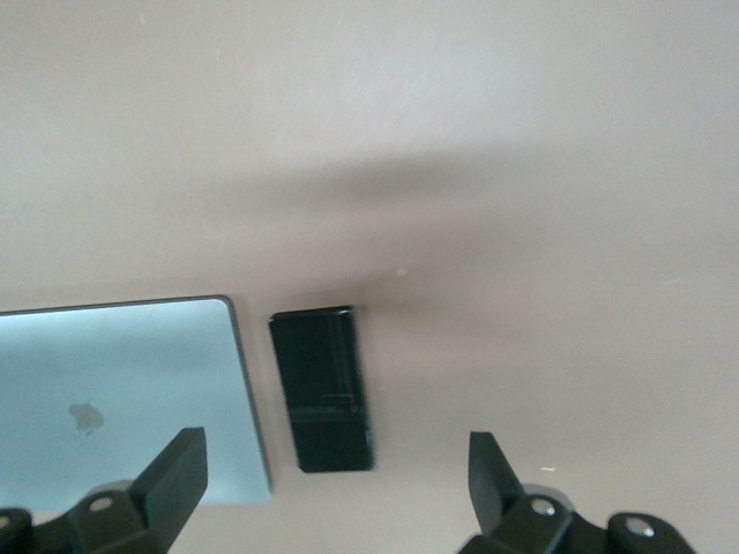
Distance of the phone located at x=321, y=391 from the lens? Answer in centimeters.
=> ~38.9 centimeters
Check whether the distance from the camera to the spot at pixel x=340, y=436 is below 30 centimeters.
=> no
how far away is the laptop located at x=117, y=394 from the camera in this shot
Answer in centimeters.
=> ~40.0 centimeters
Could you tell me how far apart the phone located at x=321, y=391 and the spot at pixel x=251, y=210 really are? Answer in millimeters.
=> ~165 millimeters
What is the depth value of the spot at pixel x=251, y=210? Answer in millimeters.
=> ~352 millimeters
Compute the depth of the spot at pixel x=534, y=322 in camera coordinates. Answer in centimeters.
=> ~36.8 centimeters
